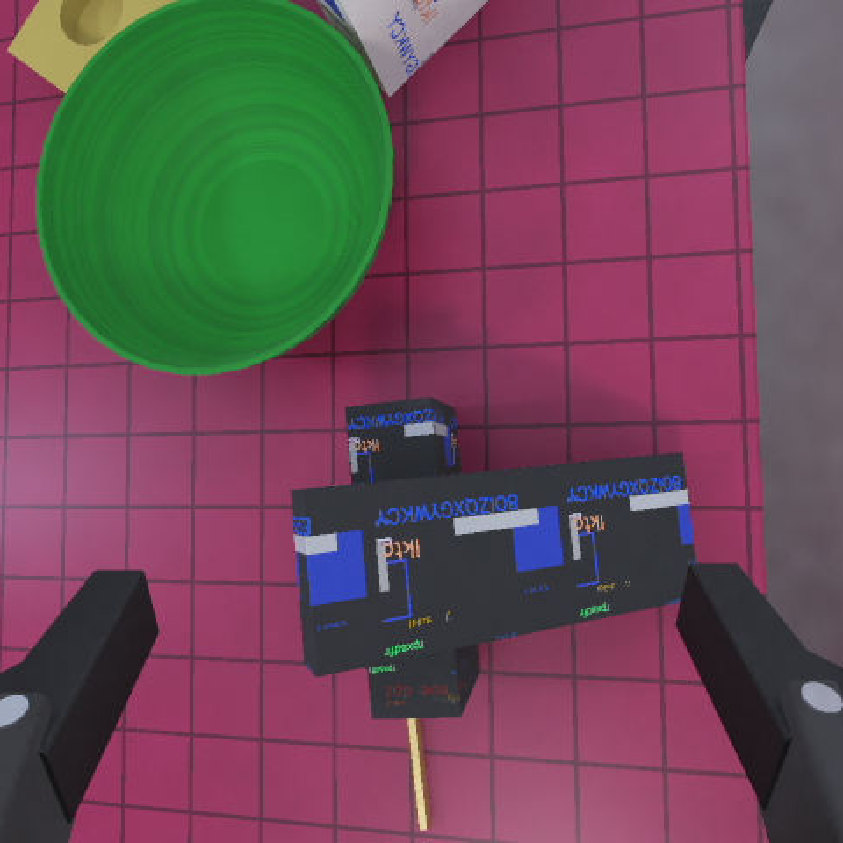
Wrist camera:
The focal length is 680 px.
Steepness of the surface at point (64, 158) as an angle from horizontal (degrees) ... 74
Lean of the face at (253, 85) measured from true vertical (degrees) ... 41
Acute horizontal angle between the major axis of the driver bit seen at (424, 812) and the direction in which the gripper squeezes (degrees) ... 84
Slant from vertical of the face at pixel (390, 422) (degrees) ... 90
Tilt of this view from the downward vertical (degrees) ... 13
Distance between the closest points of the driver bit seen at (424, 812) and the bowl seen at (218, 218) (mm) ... 184
